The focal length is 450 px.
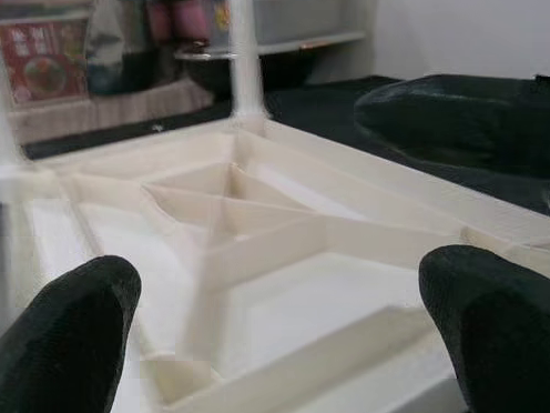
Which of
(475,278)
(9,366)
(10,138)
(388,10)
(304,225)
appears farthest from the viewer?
(388,10)

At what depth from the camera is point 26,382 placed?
0.059m

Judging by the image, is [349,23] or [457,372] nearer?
[457,372]

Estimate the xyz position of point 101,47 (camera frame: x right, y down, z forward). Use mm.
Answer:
(-407, -373, 1044)

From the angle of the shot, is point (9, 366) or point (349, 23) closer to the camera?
point (9, 366)

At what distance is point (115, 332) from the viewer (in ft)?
0.281

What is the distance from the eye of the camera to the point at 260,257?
32.5 centimetres

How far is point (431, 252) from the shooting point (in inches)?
4.01

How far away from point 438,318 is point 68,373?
0.238ft

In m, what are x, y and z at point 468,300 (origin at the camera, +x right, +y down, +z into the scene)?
(0.036, 0.017, 0.086)

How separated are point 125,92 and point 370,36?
587 millimetres

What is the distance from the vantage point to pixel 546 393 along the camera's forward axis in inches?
2.67

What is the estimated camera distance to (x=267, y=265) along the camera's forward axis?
32.8 centimetres

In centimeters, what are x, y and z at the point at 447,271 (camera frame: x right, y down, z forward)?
(3.5, 1.3, 9.3)

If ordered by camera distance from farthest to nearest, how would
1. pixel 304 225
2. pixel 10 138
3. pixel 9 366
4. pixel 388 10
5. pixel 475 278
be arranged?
pixel 388 10, pixel 10 138, pixel 304 225, pixel 475 278, pixel 9 366

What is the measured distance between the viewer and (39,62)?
3.283 feet

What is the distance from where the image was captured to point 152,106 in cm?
113.1

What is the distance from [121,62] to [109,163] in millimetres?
649

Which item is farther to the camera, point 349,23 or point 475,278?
point 349,23

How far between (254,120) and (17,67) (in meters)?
0.670

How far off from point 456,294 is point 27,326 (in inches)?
2.99

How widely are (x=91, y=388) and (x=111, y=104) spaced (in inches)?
43.53

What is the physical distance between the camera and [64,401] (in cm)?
6.5
